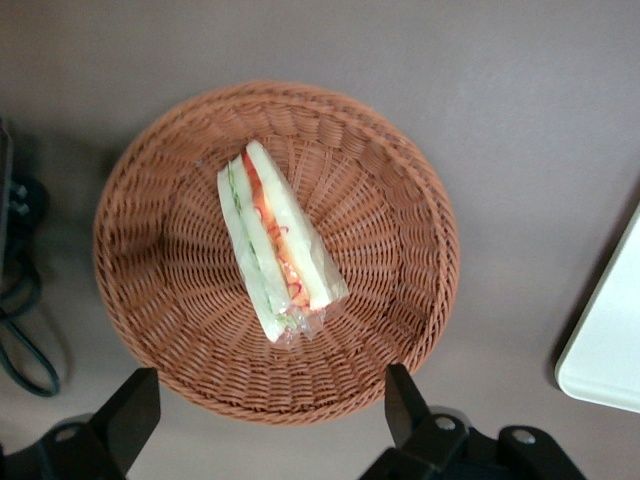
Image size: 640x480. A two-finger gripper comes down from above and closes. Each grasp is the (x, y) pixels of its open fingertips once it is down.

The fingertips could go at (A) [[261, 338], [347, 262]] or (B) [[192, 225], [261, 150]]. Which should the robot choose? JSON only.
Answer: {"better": "A", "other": "slips"}

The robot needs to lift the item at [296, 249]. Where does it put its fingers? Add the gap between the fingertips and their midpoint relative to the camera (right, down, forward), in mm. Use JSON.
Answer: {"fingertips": [[238, 308], [336, 255]], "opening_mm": 77, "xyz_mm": [-24, 25, 258]}

